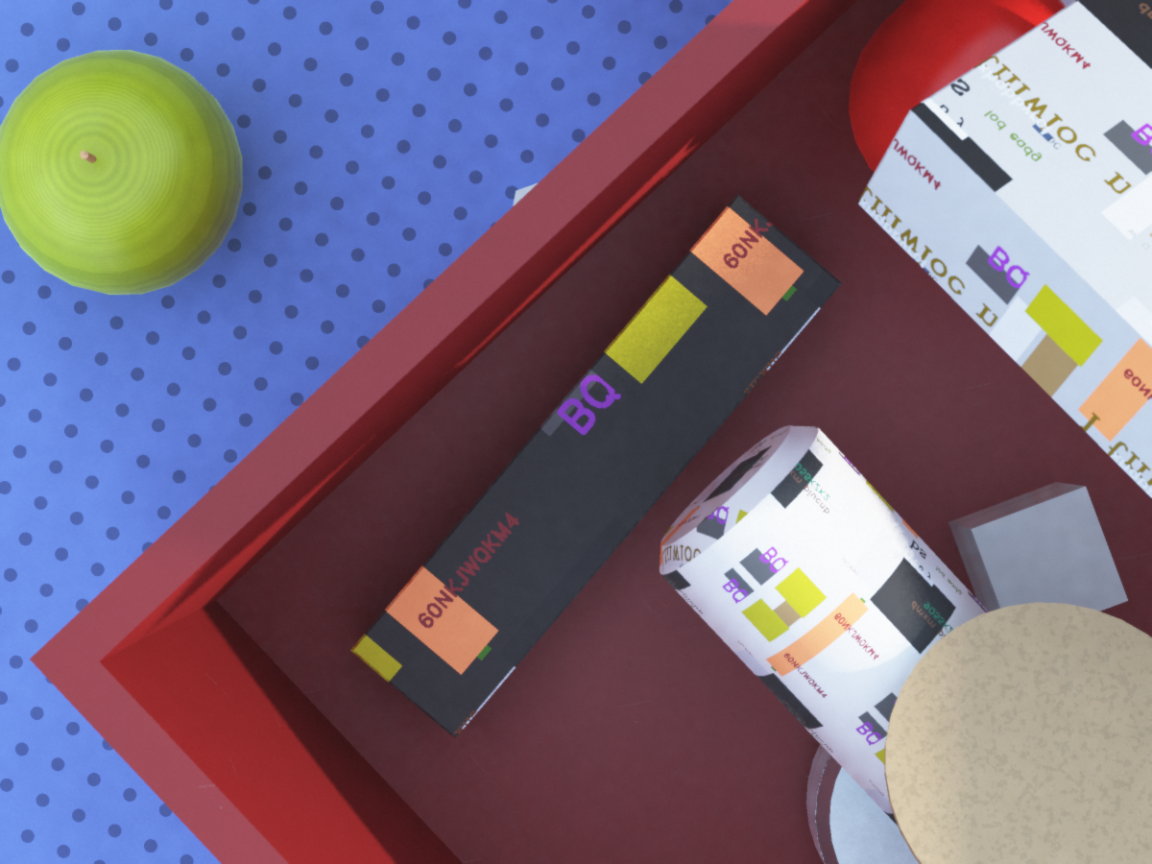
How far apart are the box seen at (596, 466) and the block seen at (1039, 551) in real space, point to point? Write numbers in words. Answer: one hundred forty-six millimetres
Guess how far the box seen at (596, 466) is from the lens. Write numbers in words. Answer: six hundred forty-two millimetres
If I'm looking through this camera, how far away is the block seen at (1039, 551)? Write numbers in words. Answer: six hundred forty-two millimetres
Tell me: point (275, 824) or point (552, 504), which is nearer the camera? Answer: point (275, 824)
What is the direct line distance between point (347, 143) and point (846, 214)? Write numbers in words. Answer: one hundred seventy-three millimetres
